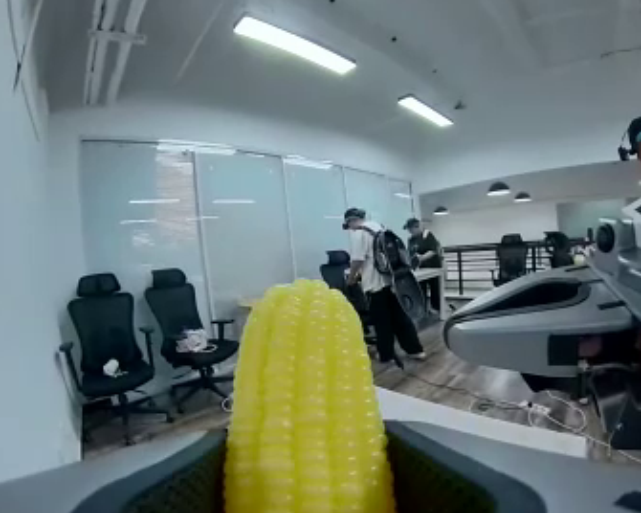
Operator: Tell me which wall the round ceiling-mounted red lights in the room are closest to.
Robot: The lit ceiling lights are white, not red.
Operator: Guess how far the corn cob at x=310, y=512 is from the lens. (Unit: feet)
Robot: 0.2 feet.
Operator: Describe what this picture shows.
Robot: A yellow corn cob stands upright close to the camera between the gripper's jaws, in an office-like room with black swivel chairs, frosted glass panels, two people in caps and a large grey machine on the right.
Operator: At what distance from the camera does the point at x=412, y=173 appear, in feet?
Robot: Looks like 17.7 feet.
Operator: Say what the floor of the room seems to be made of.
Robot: Wood or wood-look planks
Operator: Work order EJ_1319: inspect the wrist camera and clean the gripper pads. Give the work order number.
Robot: EJ_1319
